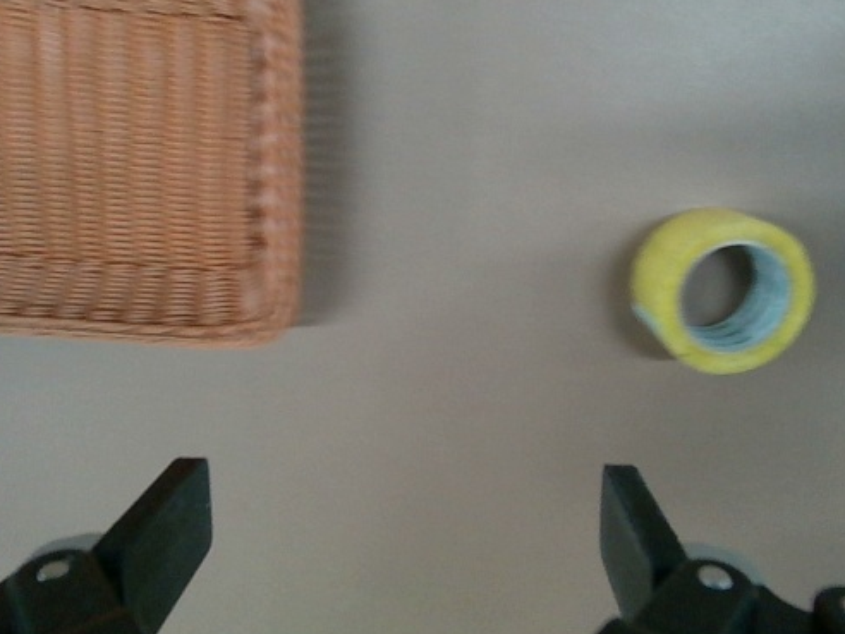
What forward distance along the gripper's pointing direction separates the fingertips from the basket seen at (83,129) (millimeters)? around 296 millimeters
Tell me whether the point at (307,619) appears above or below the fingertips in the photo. below
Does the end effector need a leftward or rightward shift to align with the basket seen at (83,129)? left
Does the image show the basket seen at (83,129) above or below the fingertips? above
